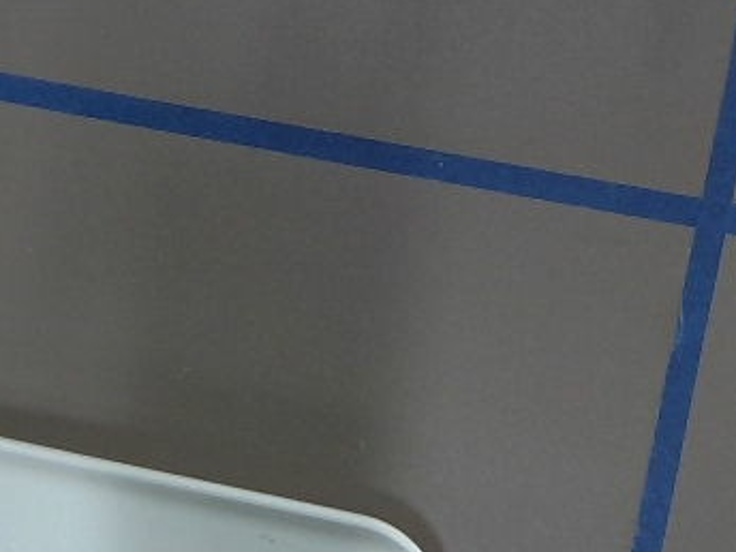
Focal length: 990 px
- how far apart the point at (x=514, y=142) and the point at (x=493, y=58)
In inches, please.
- approx. 1.2 in
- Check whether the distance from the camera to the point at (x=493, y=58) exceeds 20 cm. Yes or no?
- yes
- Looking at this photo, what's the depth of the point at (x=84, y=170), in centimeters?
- approx. 34.4 cm
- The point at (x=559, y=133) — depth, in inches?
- approx. 13.1 in
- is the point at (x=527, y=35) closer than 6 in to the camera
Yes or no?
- no
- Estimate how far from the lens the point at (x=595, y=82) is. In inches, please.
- approx. 13.0 in
